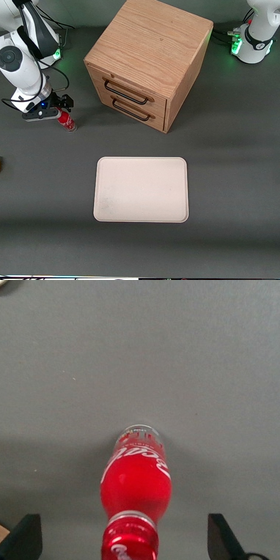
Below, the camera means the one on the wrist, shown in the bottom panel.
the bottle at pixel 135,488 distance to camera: 17.1 cm.
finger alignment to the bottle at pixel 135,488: Right 0.8 cm, up 1.1 cm.
